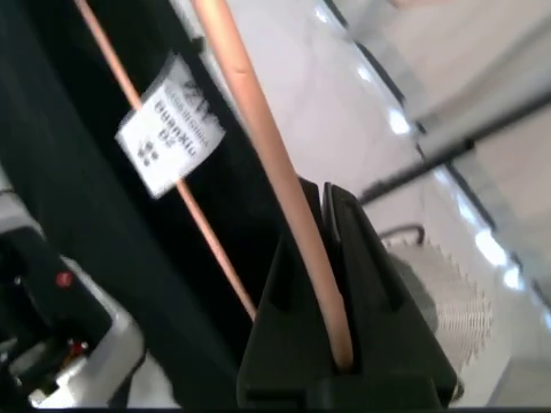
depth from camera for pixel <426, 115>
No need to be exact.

Approximately 139 cm.

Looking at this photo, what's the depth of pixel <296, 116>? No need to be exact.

About 134 cm.

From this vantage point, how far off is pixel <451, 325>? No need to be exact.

92 cm from the camera.

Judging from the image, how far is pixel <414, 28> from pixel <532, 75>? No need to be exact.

Just about 46 cm.

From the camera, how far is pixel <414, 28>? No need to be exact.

The depth is 135 cm.

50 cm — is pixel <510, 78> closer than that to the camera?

No.

